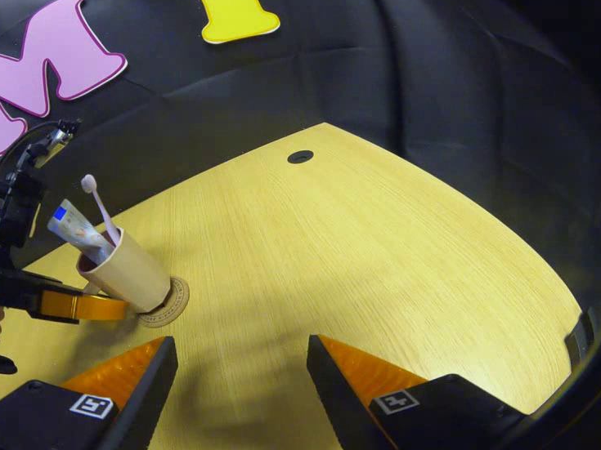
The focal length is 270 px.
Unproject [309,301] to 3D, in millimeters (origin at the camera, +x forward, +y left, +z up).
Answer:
(253, -12, -86)

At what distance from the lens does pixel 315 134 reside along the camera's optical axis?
56.4cm

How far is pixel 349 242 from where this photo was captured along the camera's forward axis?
11.96 inches

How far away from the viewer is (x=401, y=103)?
57.3cm

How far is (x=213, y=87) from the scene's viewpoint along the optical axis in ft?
1.426

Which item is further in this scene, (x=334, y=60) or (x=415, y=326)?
(x=334, y=60)

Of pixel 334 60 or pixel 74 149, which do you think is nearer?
pixel 74 149

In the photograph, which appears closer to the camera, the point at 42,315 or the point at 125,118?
the point at 42,315

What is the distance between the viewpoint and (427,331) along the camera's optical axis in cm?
19.7

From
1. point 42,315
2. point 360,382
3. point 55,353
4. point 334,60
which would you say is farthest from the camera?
point 334,60

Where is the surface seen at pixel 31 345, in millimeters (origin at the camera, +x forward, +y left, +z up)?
(230, 462, -263)

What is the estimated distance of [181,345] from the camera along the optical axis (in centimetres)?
23.4

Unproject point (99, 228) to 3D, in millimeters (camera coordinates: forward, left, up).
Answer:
(511, 492, -8)

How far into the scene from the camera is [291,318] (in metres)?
0.242

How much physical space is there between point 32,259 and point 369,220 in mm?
884

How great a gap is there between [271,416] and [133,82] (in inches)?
23.38

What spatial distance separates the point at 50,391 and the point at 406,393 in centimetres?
13.8

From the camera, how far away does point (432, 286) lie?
231mm

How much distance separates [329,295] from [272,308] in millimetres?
59

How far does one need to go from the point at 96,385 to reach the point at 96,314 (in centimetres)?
17.9

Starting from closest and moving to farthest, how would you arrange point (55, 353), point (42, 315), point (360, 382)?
1. point (360, 382)
2. point (42, 315)
3. point (55, 353)

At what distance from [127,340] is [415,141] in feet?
2.538

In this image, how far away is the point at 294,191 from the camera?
411mm
